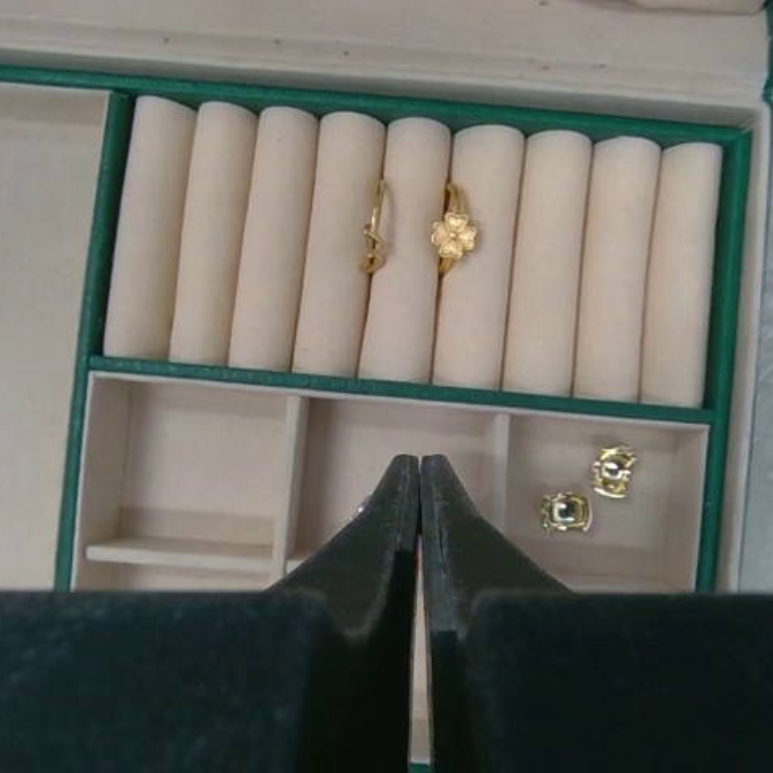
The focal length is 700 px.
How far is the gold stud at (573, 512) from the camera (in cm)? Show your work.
Physical size: about 1.3 cm
Edge pixels: (540, 512), (591, 512)
Size in the image = 591 - 540 = 51 px
Depth = focal length * physical size / size in the image = 700 * 1.3 / 51 = 17.8 cm
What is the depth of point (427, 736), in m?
0.060
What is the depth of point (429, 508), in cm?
11.1
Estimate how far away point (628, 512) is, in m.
0.174
